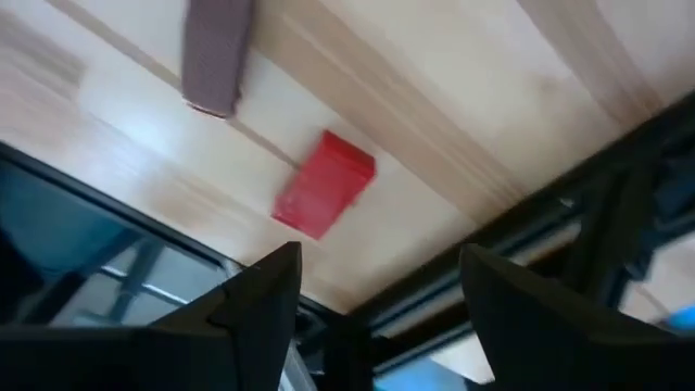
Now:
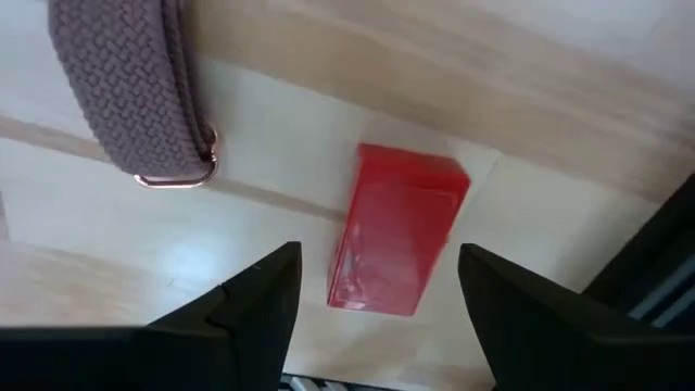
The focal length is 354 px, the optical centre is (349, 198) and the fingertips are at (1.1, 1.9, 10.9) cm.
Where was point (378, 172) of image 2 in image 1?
[328, 151]
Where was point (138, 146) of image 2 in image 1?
[200, 86]
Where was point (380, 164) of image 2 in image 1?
[331, 147]
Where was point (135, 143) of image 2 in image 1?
[199, 86]
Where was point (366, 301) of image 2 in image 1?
[295, 219]
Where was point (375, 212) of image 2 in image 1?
[319, 172]
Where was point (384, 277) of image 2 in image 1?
[311, 211]
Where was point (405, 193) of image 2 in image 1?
[340, 169]
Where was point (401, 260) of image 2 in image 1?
[324, 205]
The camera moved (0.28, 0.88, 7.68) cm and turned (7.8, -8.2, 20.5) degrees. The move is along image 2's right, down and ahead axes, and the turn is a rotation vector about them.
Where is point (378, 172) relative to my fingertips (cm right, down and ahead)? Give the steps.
Match in image 1: (328, 151)
Lens distortion: small
With the camera's turn undone = (328, 151) rotated by (-7.8, 8.2, -20.5) degrees = (371, 200)
Shift in y = 200 − 172 = 28 px
Pixels from centre = 200 − 198 = 2 px
Depth = (focal length × move down − pixels from centre × move ahead) ÷ shift = (354 × 0.88 − 2 × 7.68) ÷ 28 = (311.52 − 15.36) ÷ 28 = 296.16 ÷ 28 = 10.6 cm
Right of the camera = (x − centre x) × depth ÷ focal length = (378 − 349) × 10.6 ÷ 354 = 0.9 cm
Down from the camera = (y − centre y) × depth ÷ focal length = (172 − 198) × 10.6 ÷ 354 = -0.8 cm
From the fingertips = (right, down, depth) − fingertips = (0.9, -0.8, 10.6) − (1.1, 1.9, 10.9) = (-0.2, -2.7, -0.3) cm
If I closed now, would that point be between the fingertips? no
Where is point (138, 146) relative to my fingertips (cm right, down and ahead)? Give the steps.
Match in image 1: (200, 86)
Lens distortion: small
With the camera's turn undone = (200, 86) rotated by (-7.8, 8.2, -20.5) degrees = (239, 186)
Shift in x = 239 − 138 = 101 px
Pixels from centre = 239 − 349 = -110 px
Depth = (focal length × move right − pixels from centre × move ahead) ÷ shift = (354 × 0.28 − (-110) × 7.68) ÷ 101 = (99.12 − (-844.8)) ÷ 101 = 943.92 ÷ 101 = 9.3 cm
Right of the camera = (x − centre x) × depth ÷ focal length = (138 − 349) × 9.3 ÷ 354 = -5.5 cm
Down from the camera = (y − centre y) × depth ÷ focal length = (146 − 198) × 9.3 ÷ 354 = -1.4 cm
From the fingertips = (right, down, depth) − fingertips = (-5.5, -1.4, 9.3) − (1.1, 1.9, 10.9) = (-6.6, -3.3, -1.6) cm
If I closed now, would that point be between the fingertips? no
